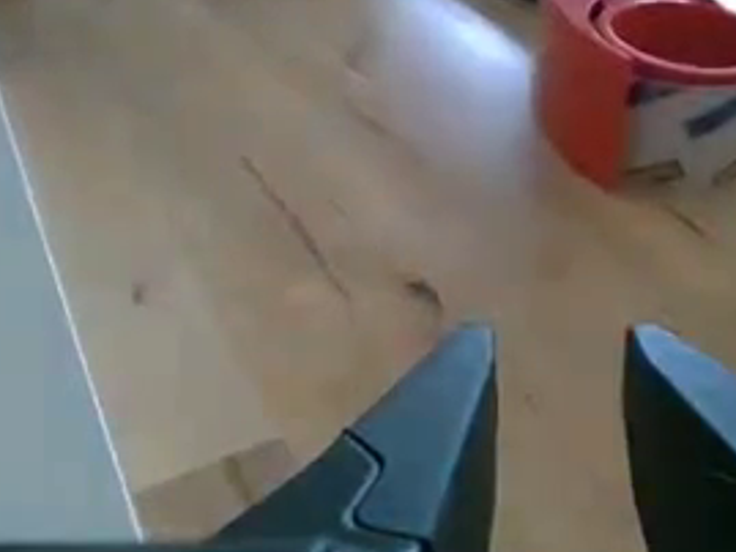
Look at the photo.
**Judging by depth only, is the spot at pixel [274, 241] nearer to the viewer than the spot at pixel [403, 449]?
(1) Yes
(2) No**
2

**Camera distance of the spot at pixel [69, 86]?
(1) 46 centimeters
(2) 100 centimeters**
1

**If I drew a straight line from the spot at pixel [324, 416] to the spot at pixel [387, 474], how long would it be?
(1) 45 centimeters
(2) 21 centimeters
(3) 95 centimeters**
2

